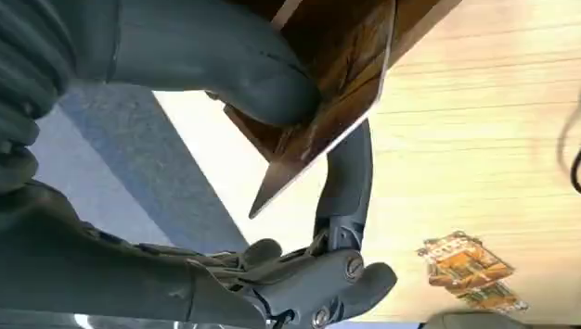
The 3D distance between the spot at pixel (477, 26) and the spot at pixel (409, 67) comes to 4.7 cm.
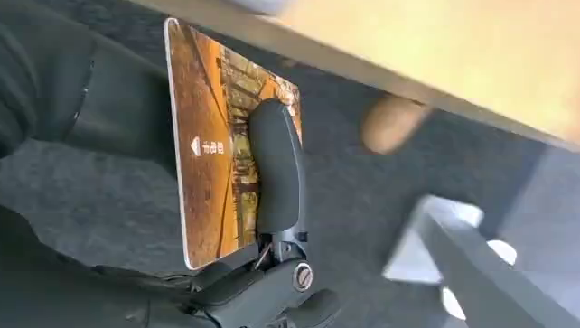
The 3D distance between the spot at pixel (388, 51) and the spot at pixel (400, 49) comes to 0.8 cm.
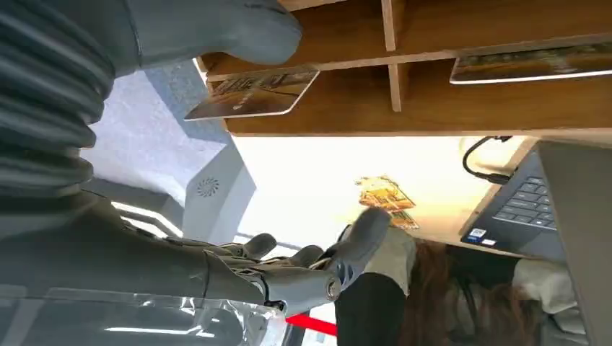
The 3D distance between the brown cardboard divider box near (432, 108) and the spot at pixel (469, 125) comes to 1.9 cm.
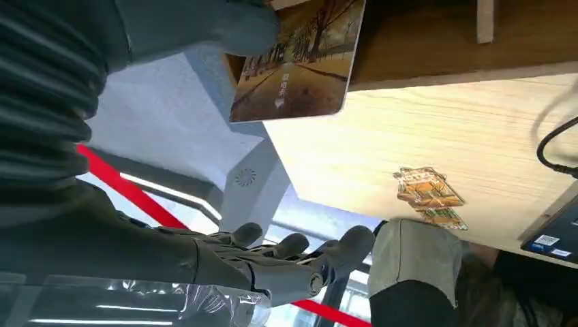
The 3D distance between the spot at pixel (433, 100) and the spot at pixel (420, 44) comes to 19.6 cm.
